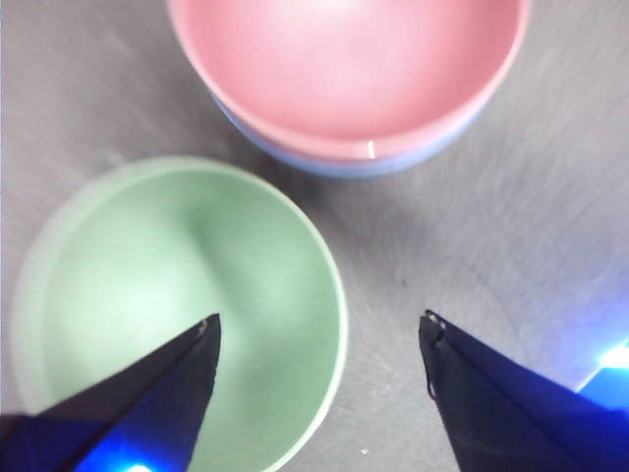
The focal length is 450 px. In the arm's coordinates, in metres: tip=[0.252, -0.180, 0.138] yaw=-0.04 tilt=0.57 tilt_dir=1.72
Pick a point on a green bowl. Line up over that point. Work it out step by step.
Green bowl: pixel (173, 241)
Where the gripper would land: (340, 327)
Error right in the image ≈ -0.100 m
Error up in the image ≈ 0.050 m
Image right, in the arm's axes = (cos(yaw), sin(yaw)) = (cos(-0.04), sin(-0.04)) = (0.999, -0.040)
Image up, in the arm's axes = (-sin(yaw), cos(yaw)) = (0.040, 0.999)
Move = error right × image right + error up × image up = -0.100 × (0.999, -0.040) + 0.050 × (0.040, 0.999) = (-0.098, 0.054) m
Goal = tip + move = (0.252, -0.180) + (-0.098, 0.054) = (0.154, -0.126) m
Distance to move = √((-0.098)² + 0.054²) = 0.112 m
Lined up before moving (within 0.02 m)? 0.112 ≥ 0.02, so no
